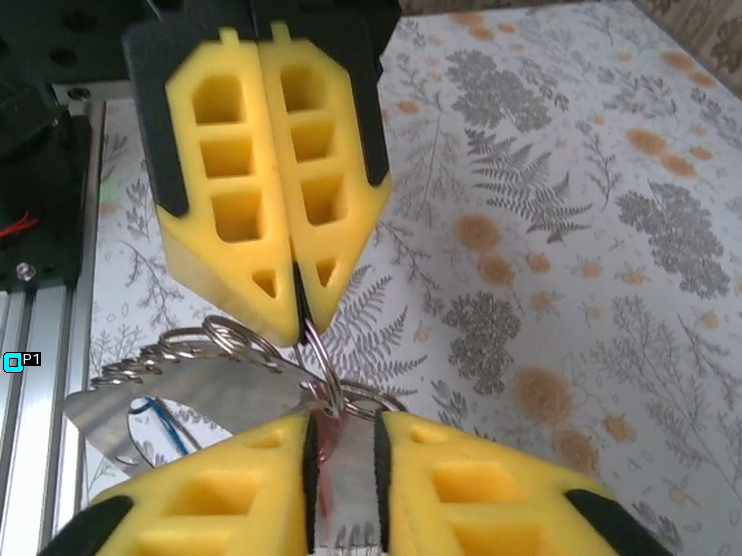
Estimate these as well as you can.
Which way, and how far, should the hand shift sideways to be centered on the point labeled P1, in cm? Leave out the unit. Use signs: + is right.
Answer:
-23.3
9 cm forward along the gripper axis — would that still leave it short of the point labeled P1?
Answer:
Yes.
